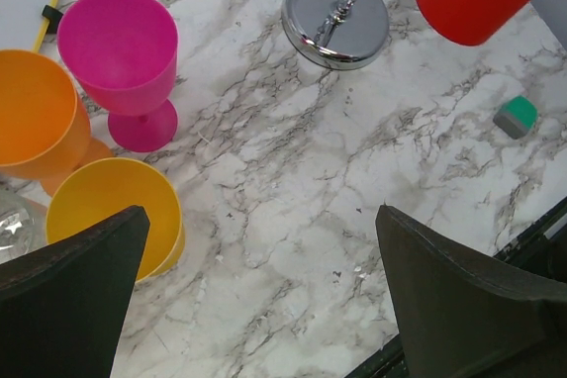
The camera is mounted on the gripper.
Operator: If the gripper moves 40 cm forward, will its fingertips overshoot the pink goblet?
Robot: yes
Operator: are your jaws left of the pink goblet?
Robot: no
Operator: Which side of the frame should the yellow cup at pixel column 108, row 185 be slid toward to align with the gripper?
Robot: right
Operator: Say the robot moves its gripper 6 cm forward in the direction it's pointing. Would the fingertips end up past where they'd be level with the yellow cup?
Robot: no
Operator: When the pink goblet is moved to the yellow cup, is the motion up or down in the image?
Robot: down
